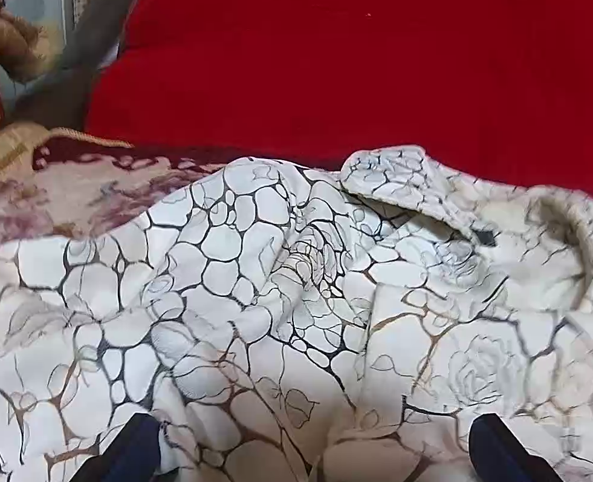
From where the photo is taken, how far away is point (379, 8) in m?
0.452

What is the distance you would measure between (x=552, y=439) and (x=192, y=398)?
0.157 metres

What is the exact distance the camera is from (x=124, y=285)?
0.200m

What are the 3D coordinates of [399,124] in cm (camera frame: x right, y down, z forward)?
(12.3, -14.7, 43.5)

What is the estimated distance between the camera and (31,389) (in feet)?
0.381

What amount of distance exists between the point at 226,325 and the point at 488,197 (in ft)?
0.920

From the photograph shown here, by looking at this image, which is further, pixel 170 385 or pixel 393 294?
pixel 393 294

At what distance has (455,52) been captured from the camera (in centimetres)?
42.2

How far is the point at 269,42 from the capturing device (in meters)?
0.494

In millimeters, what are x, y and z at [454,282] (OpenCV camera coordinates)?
(96, 23, 213)

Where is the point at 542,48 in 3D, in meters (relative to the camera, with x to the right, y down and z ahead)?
(0.328, -0.289, 0.387)

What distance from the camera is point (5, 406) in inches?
4.35

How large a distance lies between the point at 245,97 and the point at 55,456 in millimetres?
479

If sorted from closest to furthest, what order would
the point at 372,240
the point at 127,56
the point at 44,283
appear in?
the point at 44,283, the point at 372,240, the point at 127,56

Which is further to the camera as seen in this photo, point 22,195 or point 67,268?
point 22,195

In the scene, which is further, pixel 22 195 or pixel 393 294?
pixel 22 195

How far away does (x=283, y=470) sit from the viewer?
4.70 inches

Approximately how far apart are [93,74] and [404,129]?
60.1 cm

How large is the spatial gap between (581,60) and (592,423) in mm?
503

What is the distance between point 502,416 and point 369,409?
65mm

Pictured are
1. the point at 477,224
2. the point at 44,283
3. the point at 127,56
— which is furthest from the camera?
the point at 127,56

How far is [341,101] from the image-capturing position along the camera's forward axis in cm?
45.6

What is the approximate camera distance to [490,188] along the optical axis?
33.4 cm
